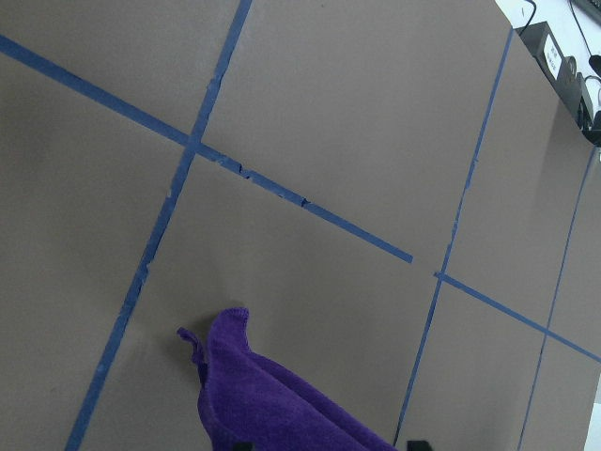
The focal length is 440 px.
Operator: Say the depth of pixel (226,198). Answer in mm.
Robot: 379 millimeters
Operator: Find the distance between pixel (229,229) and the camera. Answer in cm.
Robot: 38.4 centimeters
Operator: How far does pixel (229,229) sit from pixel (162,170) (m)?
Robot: 0.078 meters
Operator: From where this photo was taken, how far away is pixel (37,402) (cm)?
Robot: 30.1 centimeters
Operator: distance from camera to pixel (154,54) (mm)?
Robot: 330 millimeters
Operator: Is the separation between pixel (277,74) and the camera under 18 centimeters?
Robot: no
